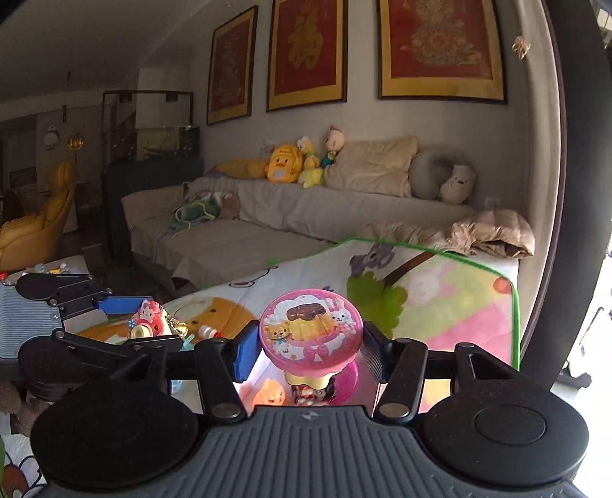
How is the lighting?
The room is rather dim, with bright daylight coming in from the right.
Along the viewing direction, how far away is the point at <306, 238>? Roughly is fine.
About 1489 mm.
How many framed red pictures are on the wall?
Three
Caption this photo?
A gripper holds a round pink toy in a living room with a sofa and a colorful cartoon mat.
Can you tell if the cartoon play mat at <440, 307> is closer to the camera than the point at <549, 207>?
Yes.
